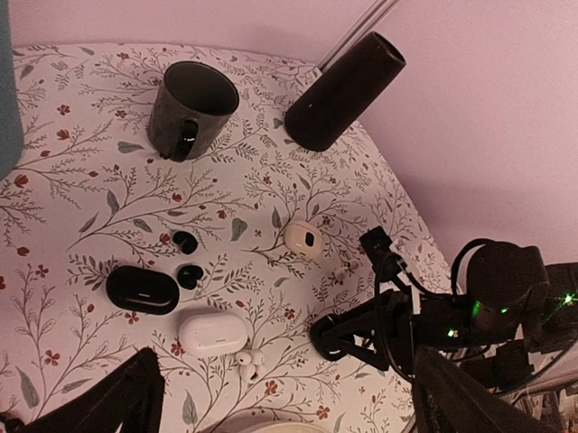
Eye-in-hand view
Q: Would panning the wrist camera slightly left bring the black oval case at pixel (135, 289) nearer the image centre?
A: yes
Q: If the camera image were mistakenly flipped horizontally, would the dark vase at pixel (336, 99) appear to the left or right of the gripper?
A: left
